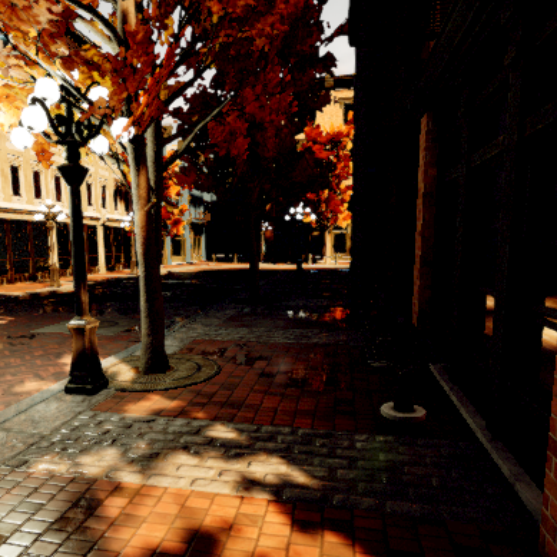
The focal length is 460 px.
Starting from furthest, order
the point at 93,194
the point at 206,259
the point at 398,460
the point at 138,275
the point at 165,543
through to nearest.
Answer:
the point at 206,259
the point at 93,194
the point at 138,275
the point at 398,460
the point at 165,543

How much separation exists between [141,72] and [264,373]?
3.87 m

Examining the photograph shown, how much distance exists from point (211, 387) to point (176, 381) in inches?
18.6

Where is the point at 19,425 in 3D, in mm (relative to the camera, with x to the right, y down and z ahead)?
(-2534, 1440, 4111)

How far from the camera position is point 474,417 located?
14.7 ft

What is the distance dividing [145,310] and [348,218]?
30.5 m

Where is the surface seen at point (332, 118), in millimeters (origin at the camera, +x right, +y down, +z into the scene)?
(4205, -13098, 39884)

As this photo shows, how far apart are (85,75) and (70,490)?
6.56 m

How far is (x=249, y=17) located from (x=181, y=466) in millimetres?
4677

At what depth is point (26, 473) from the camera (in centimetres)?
327

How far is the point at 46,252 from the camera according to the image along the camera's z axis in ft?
75.5

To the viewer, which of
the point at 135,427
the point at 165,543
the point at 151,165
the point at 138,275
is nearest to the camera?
the point at 165,543

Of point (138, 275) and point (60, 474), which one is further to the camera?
point (138, 275)

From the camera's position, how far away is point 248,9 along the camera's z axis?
204 inches

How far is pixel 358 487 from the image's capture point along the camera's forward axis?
3.23 meters

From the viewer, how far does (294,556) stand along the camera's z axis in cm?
249

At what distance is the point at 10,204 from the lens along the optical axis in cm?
2003

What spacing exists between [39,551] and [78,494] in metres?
0.61

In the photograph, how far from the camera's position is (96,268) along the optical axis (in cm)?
2792

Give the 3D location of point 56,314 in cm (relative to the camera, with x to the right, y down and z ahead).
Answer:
(-623, 101, 1213)

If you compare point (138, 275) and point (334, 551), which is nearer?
point (334, 551)

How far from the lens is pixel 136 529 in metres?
2.66

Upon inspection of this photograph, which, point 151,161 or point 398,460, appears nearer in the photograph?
point 398,460
